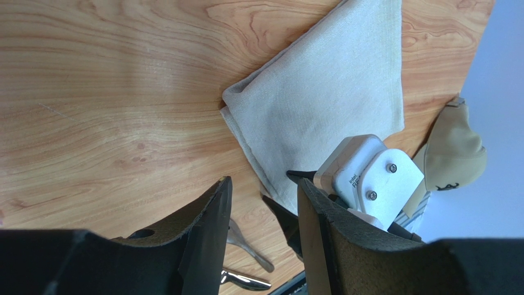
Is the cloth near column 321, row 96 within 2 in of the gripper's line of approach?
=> No
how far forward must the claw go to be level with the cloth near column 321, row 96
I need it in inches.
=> Still 6.3 in.
